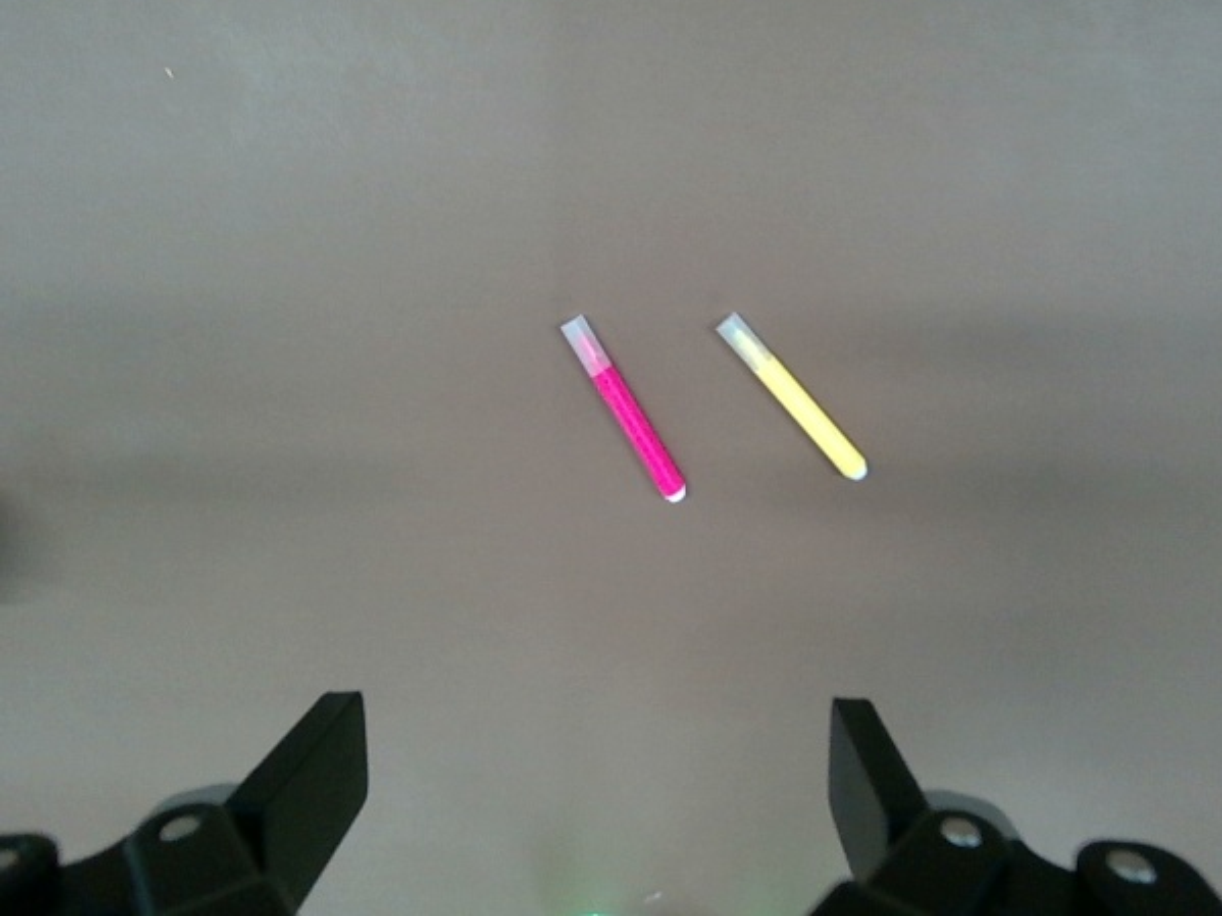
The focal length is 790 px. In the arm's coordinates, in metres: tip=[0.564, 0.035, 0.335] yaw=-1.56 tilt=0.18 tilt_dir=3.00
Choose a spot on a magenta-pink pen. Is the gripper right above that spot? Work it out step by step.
Magenta-pink pen: pixel (608, 384)
Spot straight below the gripper: (648, 366)
Gap right in the picture ≈ -0.024 m
Gap up in the picture ≈ -0.009 m
Picture right, in the arm's axes = (cos(yaw), sin(yaw)) = (cos(-1.56), sin(-1.56)) = (0.011, -1.000)
Picture up, in the arm's axes = (-sin(yaw), cos(yaw)) = (1.000, 0.011)
Move = gap right × picture right + gap up × picture up = -0.024 × (0.011, -1.000) + (-0.009) × (1.000, 0.011) = (-0.009, 0.024) m
New position = tip + move = (0.564, 0.035) + (-0.009, 0.024) = (0.555, 0.059) m
Distance to move = √((-0.009)² + 0.024²) = 0.026 m
Lined up (within 0.02 m)? 0.026 ≥ 0.02, so no
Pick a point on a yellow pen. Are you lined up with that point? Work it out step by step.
Yellow pen: pixel (731, 329)
Spot straight below the gripper: (648, 366)
Gap right in the picture ≈ 0.049 m
Gap up in the picture ≈ 0.023 m
Picture right, in the arm's axes = (cos(yaw), sin(yaw)) = (cos(-1.56), sin(-1.56)) = (0.011, -1.000)
Picture up, in the arm's axes = (-sin(yaw), cos(yaw)) = (1.000, 0.011)
Move = gap right × picture right + gap up × picture up = 0.049 × (0.011, -1.000) + 0.023 × (1.000, 0.011) = (0.024, -0.049) m
New position = tip + move = (0.564, 0.035) + (0.024, -0.049) = (0.588, -0.014) m
Distance to move = √(0.024² + (-0.049)²) = 0.055 m
Lined up (within 0.02 m)? 0.055 ≥ 0.02, so no
